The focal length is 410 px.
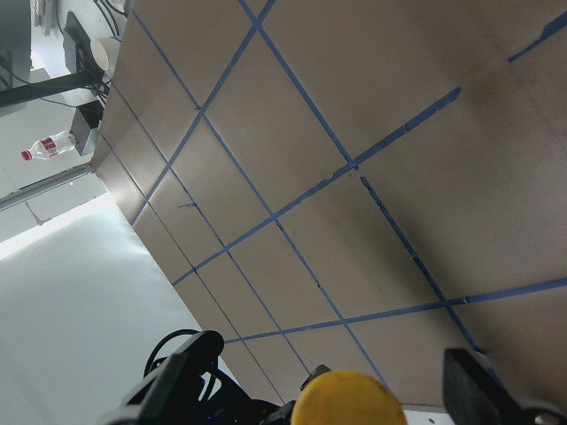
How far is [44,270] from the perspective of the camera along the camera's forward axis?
6.903 feet

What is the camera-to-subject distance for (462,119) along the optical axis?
44.4cm

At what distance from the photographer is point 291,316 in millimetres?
905

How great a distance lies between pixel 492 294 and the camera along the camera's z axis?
52.3 centimetres

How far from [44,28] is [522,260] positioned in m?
1.378

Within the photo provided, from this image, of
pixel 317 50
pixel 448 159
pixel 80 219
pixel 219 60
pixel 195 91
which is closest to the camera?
pixel 448 159

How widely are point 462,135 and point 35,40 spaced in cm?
137.3

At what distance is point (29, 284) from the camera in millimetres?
2048

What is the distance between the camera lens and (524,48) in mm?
373

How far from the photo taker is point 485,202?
47.0cm

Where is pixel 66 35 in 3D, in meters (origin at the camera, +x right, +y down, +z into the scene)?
(-0.611, -0.480, 1.123)

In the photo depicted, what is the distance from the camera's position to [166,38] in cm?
73.6

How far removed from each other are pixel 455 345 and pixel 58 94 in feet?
3.707

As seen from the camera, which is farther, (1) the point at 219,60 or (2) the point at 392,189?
(1) the point at 219,60

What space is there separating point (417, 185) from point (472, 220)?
3.05 inches

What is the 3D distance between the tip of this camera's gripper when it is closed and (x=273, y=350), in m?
0.947

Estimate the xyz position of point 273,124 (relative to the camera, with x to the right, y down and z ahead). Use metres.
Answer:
(-0.024, -0.136, 0.651)

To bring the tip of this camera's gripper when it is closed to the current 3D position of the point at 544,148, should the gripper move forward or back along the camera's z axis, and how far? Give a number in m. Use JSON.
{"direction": "forward", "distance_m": 0.242}

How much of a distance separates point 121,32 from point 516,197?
898 mm

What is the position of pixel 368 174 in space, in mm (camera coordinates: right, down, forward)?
(110, -49, 569)

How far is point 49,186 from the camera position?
1240 mm

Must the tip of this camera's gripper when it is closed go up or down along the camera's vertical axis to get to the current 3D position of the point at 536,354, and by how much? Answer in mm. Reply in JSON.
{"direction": "down", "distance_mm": 125}

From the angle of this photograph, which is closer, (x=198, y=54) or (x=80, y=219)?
(x=198, y=54)

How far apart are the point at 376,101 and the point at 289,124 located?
16.2cm

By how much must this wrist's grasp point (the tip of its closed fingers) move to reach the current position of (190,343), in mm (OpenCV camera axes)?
(-84, 40, 146)

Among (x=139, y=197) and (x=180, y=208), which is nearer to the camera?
(x=180, y=208)

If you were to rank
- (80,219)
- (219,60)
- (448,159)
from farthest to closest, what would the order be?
(80,219)
(219,60)
(448,159)
